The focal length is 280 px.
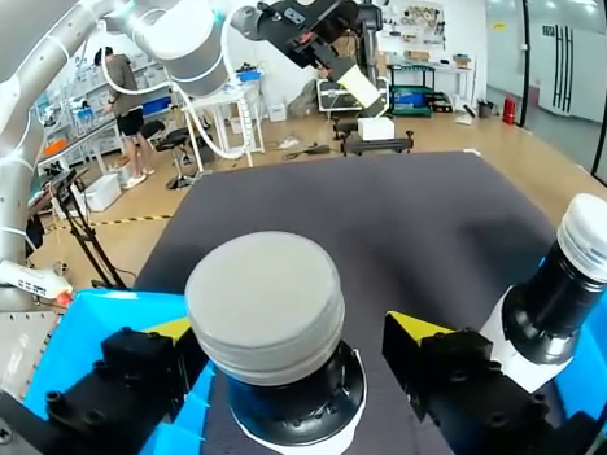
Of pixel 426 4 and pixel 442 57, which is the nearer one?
pixel 426 4

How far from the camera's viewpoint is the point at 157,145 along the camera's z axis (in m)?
2.196

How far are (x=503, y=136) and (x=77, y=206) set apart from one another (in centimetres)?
413.4

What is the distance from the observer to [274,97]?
3.829 meters

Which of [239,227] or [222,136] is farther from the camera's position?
[222,136]

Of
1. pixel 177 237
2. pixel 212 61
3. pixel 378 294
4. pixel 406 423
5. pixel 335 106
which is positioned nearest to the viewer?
pixel 406 423

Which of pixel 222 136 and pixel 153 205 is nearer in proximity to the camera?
pixel 153 205

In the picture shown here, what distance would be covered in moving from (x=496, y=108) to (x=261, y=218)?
4913 mm

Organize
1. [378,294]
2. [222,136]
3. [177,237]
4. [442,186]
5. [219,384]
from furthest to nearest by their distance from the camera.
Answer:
[222,136], [442,186], [177,237], [378,294], [219,384]

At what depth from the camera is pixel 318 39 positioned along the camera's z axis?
230mm

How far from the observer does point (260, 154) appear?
272.5cm

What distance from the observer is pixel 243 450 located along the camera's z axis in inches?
6.61

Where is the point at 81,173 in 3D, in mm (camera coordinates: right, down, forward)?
(-1003, -236, 917)

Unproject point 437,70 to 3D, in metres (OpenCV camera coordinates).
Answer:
(2.119, -2.480, 3.448)

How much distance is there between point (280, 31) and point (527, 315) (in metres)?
0.349

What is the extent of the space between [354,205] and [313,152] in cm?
228.0

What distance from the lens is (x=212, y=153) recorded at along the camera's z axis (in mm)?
2707

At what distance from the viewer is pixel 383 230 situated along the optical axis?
0.381 meters

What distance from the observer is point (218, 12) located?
0.287m

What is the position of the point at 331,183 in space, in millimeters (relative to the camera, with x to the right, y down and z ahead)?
(52, -82, 506)

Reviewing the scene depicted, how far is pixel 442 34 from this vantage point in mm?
3091

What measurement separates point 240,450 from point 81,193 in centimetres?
289.7

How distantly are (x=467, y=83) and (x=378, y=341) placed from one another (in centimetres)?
479.6
